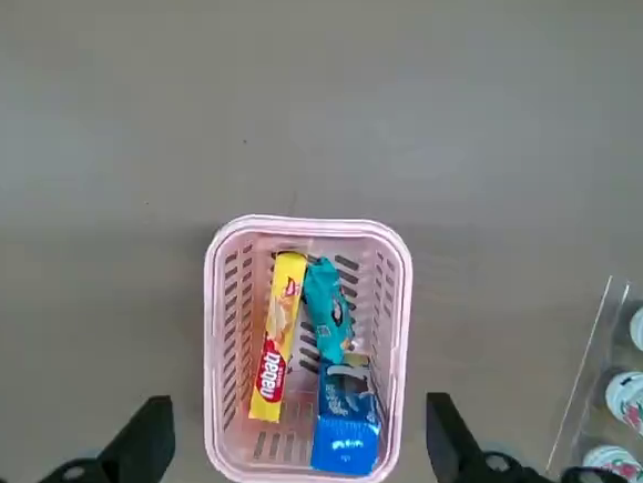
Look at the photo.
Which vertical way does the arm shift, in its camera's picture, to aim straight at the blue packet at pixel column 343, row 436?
down

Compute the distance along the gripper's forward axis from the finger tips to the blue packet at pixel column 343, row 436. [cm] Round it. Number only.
23

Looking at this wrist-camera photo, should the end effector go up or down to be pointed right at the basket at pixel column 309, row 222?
up

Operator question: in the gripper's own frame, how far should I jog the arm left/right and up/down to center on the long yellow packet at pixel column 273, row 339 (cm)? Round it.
5 left, then 9 down

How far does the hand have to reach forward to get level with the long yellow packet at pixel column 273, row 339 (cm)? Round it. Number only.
31

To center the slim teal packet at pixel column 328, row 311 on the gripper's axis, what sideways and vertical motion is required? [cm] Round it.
1 right, then 7 down

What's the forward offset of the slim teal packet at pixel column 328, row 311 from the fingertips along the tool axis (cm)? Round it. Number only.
36

